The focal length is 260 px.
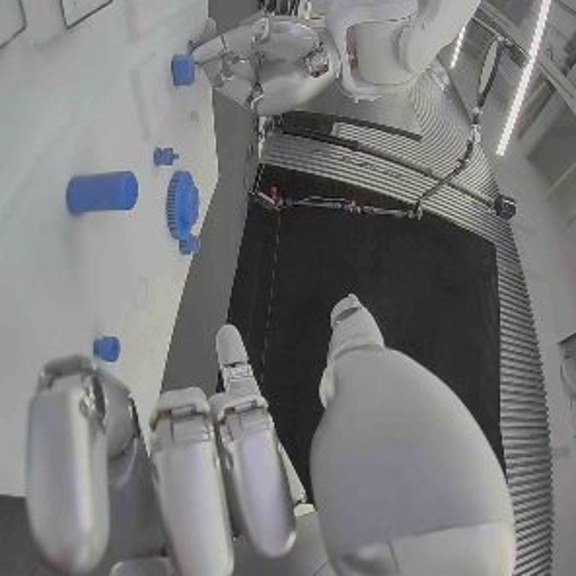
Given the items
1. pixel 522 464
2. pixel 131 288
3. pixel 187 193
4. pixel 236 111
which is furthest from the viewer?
pixel 522 464

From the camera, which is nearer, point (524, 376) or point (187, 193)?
point (187, 193)

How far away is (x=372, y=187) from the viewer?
45.75 inches

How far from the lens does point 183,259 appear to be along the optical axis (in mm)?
324

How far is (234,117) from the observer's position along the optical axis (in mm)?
485

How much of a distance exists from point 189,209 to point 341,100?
58.3 centimetres

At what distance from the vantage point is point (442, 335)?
39.65 inches

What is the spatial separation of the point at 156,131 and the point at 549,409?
6.733 feet

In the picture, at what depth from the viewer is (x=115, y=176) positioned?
117 millimetres

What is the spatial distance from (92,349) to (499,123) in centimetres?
402.8

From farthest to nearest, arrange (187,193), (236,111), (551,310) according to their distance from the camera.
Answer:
(551,310) > (236,111) > (187,193)

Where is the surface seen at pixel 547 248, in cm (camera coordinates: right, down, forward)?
(229.7, -44.3, 165.3)

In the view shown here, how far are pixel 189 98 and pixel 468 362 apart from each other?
1.238 metres

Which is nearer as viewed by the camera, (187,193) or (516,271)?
(187,193)

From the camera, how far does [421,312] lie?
3.384 feet

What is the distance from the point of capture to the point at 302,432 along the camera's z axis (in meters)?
0.812

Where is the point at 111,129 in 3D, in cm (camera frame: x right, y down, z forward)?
(-12.0, -9.2, 15.3)

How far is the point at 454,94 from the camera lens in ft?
8.561

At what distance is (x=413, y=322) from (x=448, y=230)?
1.763 feet

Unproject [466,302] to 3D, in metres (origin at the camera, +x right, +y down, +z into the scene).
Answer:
(0.860, 0.022, 1.093)

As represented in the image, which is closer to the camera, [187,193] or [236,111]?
[187,193]

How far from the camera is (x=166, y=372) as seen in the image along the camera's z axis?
288 millimetres

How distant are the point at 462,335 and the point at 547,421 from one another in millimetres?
887
